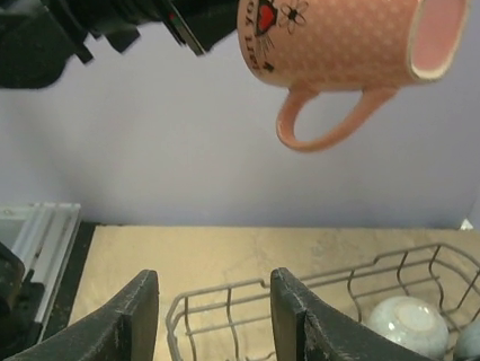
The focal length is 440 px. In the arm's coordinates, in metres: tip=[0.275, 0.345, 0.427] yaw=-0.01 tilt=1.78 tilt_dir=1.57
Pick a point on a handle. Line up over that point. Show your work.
Handle: at (375, 97)
Going straight down, the gripper lands: below the image
Offset right in the image ≈ 0.072 m
Offset up in the image ≈ 0.087 m
Image right, in the arm's axes = (cos(yaw), sin(yaw)) = (cos(-0.01), sin(-0.01)) = (1.000, -0.010)
Image up, in the arm's axes = (-sin(yaw), cos(yaw)) = (0.010, 1.000)
Move = offset right * image right + offset up * image up = 0.072 * (1.000, -0.010) + 0.087 * (0.010, 1.000) = (0.073, 0.086) m
New position = tip + move = (0.275, 0.345) + (0.073, 0.086) = (0.348, 0.431) m
Length of the move = sqrt(0.073^2 + 0.086^2) = 0.113 m
Lined up before moving (within 0.02 m)? 0.113 >= 0.02, so no
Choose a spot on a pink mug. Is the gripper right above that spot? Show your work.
Pink mug: at (369, 21)
Going straight down, the gripper lands: below the image
Offset right in the image ≈ 0.060 m
Offset up in the image ≈ 0.084 m
Image right, in the arm's axes = (cos(yaw), sin(yaw)) = (cos(-0.01), sin(-0.01)) = (1.000, -0.010)
Image up, in the arm's axes = (-sin(yaw), cos(yaw)) = (0.010, 1.000)
Move = offset right * image right + offset up * image up = 0.060 * (1.000, -0.010) + 0.084 * (0.010, 1.000) = (0.061, 0.083) m
New position = tip + move = (0.275, 0.345) + (0.061, 0.083) = (0.336, 0.428) m
Length of the move = sqrt(0.061^2 + 0.083^2) = 0.103 m
Lined up (within 0.02 m)? 0.103 >= 0.02, so no
